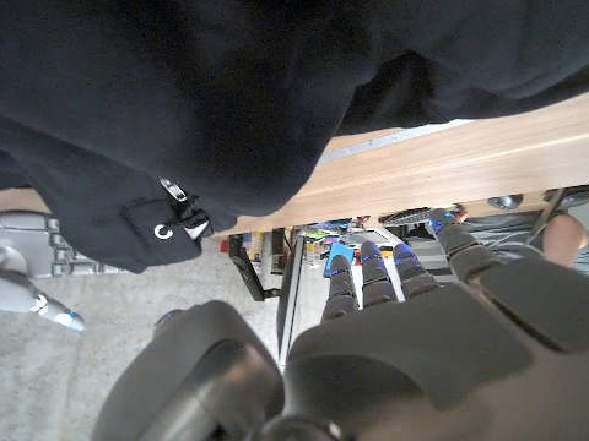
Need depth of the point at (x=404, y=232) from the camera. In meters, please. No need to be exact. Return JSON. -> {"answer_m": 1.62}
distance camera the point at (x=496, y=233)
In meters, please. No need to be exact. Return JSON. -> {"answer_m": 1.18}
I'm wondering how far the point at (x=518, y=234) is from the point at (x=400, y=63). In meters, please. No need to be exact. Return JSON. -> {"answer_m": 1.31}
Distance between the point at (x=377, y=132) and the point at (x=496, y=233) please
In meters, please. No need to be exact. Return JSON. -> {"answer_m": 1.22}
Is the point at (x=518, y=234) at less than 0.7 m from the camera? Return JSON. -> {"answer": false}
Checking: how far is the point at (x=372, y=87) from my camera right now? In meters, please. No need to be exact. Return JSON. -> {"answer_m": 0.19}
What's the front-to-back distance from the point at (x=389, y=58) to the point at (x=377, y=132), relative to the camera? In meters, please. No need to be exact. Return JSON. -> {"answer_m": 0.11}
